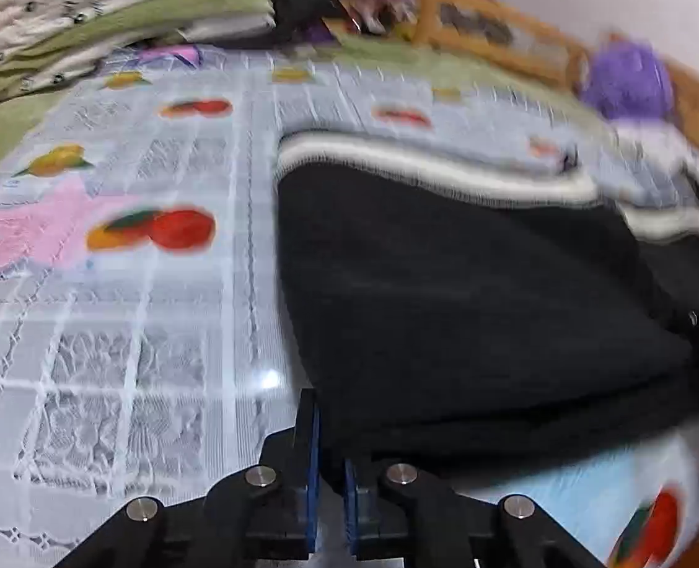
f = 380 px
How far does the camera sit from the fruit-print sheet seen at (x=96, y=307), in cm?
15.9 cm
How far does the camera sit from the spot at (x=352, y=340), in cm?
15.4 cm
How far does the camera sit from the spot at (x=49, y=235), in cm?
19.1 cm
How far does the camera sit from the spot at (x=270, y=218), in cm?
23.9 cm
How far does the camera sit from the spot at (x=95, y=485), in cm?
9.9 cm
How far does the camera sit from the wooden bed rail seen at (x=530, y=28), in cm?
100.0 cm
